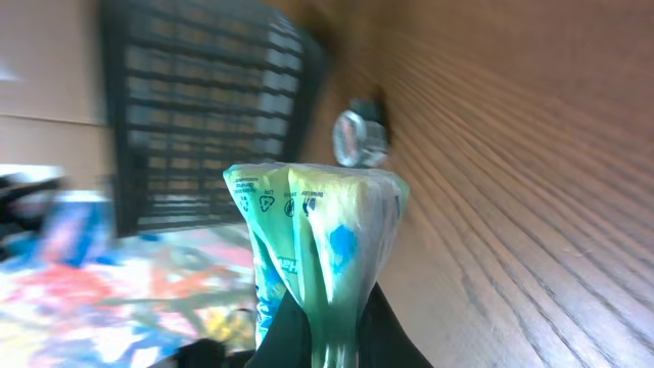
**What distance separates the point at column 484, row 106 from the point at column 309, row 186 in cm? Answer in a sentence.**
The segment joining the point at column 484, row 106 and the point at column 309, row 186 has a length of 18.3 cm.

**Work out how far the point at column 120, row 309 is from the camera's viewpoint. Report lengths in cm. Answer in a sentence.**
The picture puts the point at column 120, row 309 at a depth of 113.5 cm.

**Camera-to-point at column 175, row 18 range in cm? Answer in a sentence.**
The point at column 175, row 18 is at a depth of 36.9 cm.

**what depth is the point at column 243, row 107 at
Report lengths in cm. Answer in a sentence.**
The distance between the lens and the point at column 243, row 107 is 45.7 cm.

**Has the point at column 309, row 186 got more than 20 cm of space between it and the camera?**
no

